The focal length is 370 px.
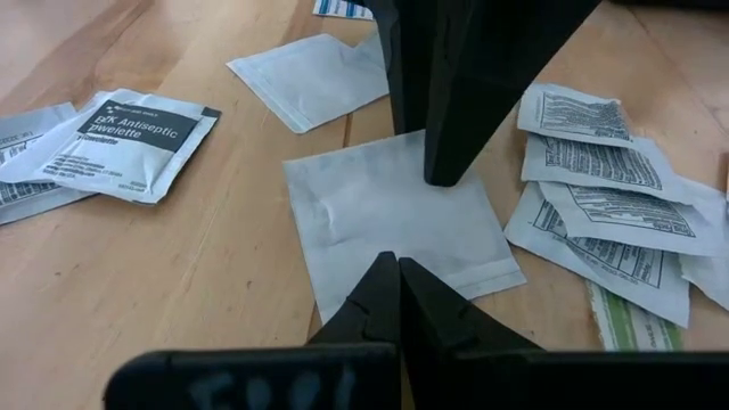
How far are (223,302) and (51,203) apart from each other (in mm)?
69

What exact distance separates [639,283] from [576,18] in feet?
0.268

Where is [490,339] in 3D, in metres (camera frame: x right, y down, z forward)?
(0.020, 0.022, 0.061)

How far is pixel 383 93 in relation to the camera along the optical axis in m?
0.169

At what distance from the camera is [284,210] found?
125 millimetres

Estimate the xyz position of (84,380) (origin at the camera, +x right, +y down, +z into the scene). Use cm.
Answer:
(-6.9, 4.2, 8.9)

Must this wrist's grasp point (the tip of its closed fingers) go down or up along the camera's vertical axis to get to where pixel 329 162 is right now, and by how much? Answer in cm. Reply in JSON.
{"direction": "up", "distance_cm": 3.6}

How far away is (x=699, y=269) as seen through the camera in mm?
118

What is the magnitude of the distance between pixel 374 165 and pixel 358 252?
0.035 m

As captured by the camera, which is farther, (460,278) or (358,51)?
(358,51)

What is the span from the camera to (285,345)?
98 millimetres

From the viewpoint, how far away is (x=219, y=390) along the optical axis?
36 mm

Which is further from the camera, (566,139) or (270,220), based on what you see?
(566,139)

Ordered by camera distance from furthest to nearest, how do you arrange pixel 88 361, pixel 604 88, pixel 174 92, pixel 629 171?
pixel 604 88 → pixel 174 92 → pixel 629 171 → pixel 88 361

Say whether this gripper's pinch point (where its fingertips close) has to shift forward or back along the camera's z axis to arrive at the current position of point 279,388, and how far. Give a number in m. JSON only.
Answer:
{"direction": "back", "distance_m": 0.073}

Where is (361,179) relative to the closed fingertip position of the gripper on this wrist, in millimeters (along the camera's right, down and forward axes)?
(-12, -29, 20)

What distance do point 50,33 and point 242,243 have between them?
0.547ft

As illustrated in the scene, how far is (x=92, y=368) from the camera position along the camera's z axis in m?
0.091

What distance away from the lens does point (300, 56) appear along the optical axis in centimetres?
18.4

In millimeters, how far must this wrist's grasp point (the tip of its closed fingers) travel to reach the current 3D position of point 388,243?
12

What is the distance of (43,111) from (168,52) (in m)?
0.060

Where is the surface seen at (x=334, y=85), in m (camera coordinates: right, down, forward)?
(-0.015, -0.057, 0.170)

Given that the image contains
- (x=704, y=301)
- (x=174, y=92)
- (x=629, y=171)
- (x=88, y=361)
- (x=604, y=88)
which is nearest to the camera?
(x=88, y=361)

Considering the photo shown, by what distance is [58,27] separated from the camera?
0.185 meters

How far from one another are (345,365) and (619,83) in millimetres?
219

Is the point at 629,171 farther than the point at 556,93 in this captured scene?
No

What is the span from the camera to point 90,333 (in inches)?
3.77
